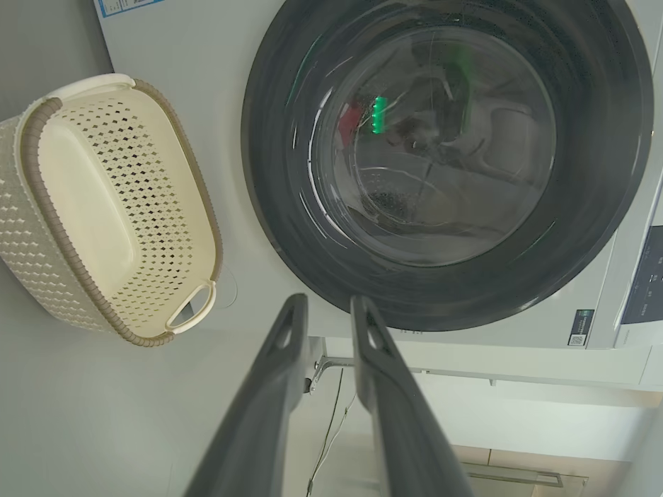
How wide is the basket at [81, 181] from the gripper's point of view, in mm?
230 mm
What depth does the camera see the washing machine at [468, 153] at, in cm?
46.2 cm
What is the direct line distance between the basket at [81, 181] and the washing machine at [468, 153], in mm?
508 mm
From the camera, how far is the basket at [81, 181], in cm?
43.9 cm
